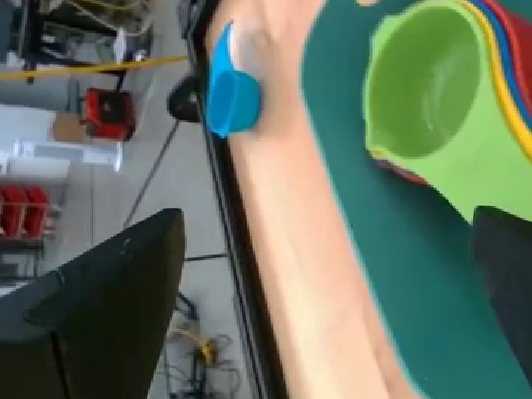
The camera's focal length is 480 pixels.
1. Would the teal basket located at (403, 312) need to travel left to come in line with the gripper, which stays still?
Yes.
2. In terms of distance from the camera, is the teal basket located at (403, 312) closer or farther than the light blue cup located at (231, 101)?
closer
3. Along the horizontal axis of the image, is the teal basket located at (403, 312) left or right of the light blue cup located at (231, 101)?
right
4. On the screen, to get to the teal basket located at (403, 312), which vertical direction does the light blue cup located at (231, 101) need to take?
down
